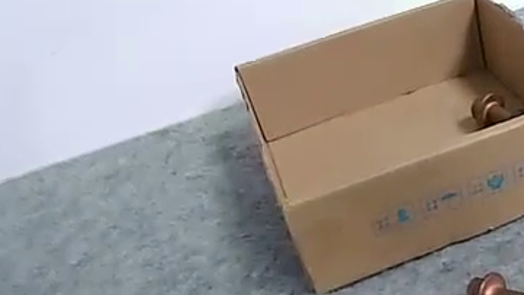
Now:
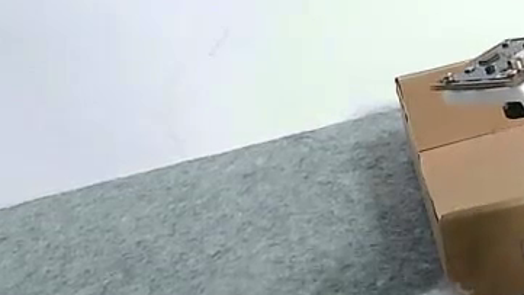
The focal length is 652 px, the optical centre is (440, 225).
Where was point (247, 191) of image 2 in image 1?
[110, 193]
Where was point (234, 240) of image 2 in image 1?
[98, 246]
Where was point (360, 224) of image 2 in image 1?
[232, 216]
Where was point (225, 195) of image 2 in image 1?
[86, 200]
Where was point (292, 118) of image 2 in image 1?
[155, 112]
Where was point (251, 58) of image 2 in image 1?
[100, 52]
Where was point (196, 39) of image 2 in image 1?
[35, 36]
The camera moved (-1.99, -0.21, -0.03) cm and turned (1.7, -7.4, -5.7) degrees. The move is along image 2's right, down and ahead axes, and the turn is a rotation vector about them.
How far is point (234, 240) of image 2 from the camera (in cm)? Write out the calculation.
Same point in image 1: (98, 246)
Lens distortion: small
With the camera's turn undone = (98, 246) rotated by (-1.7, 7.4, 5.7) degrees = (198, 235)
Shift in x = 198 - 234 = -36 px
Pixels from centre = 198 - 440 = -242 px
Depth = (focal length * move right - pixels from centre * move ahead) / shift = (652 * (-1.99) - (-242) * (-0.03)) / (-36) = (-1297.48 - 7.26) / (-36) = -1304.74 / (-36) = 36.2 cm
